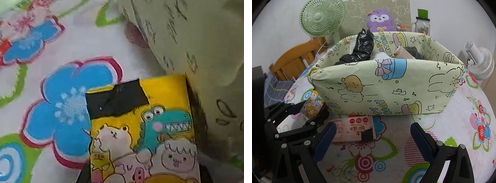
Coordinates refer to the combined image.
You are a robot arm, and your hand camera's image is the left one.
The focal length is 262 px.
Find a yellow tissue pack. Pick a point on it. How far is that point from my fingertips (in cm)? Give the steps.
Where the fingertips would meet: at (141, 171), depth ~ 13.1 cm
Yellow tissue pack: at (144, 160), depth ~ 10.4 cm
Forward = object depth - fingertip depth = 10.4 - 13.1 = -2.7 cm
Right of the fingertips ~ 0.1 cm
Down from the fingertips ~ -1.2 cm
Distance = sqrt(forward**2 + right**2 + down**2) = sqrt((-2.7)**2 + 0.1**2 + (-1.2)**2) = 3.0 cm
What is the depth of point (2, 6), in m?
0.331
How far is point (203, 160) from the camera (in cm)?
13.1
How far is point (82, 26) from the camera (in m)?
0.243
